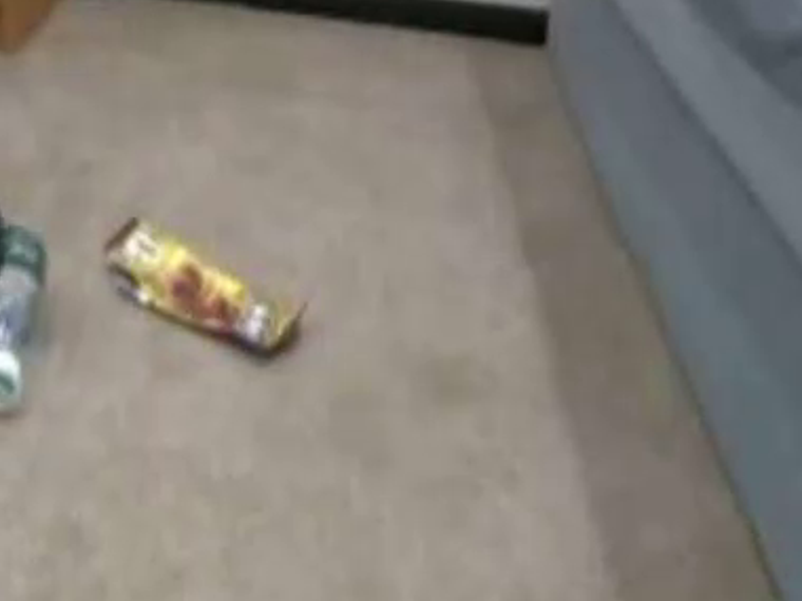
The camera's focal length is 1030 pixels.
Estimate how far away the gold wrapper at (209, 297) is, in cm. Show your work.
Actual span ≈ 20.5 cm
Edges: (106, 244), (292, 341)
Apparent span = sqrt((292 - 106)^2 + (341 - 244)^2) = 210 px
Depth = focal length * actual span / apparent span = 1030 * 20.5 / 210 = 100.5 cm
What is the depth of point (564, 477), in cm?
82.1
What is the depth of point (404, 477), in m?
0.80
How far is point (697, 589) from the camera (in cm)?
73.5
